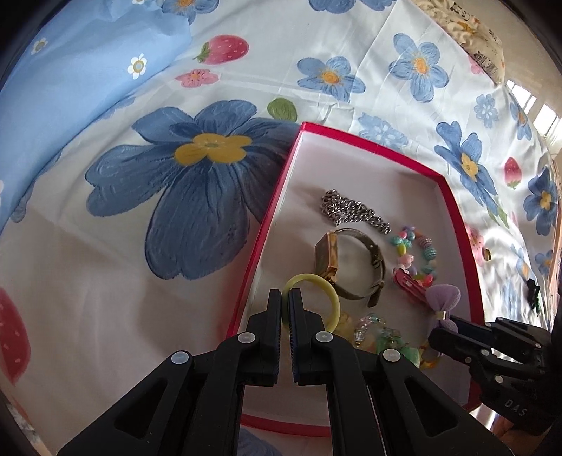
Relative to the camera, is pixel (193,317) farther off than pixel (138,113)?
No
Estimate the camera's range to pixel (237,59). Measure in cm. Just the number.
33.1
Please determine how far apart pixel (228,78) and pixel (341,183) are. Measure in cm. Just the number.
31.0
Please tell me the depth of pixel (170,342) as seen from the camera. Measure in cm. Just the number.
11.7
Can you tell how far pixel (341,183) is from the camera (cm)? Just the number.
22.0
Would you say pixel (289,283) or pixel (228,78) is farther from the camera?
pixel (228,78)
